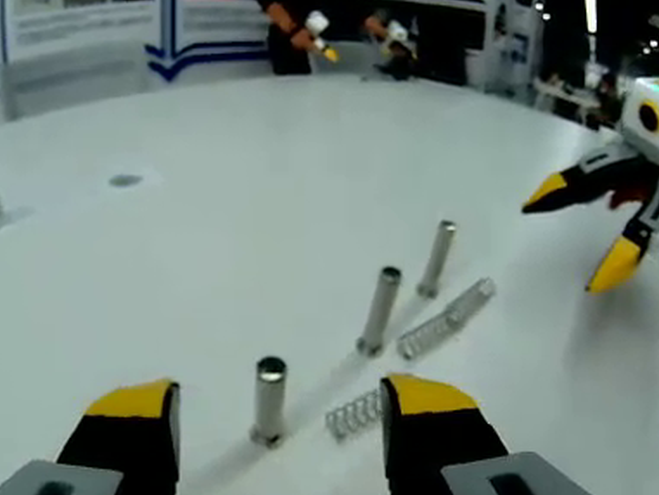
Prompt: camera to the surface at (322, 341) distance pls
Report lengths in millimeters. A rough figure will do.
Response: 221 millimetres.

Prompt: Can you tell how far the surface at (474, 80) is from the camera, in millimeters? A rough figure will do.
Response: Somewhere near 2060 millimetres.

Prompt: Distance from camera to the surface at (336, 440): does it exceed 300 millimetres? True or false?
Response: False.

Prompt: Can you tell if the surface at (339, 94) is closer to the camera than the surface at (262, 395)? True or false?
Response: False.

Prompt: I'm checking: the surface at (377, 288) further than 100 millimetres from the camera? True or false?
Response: True.

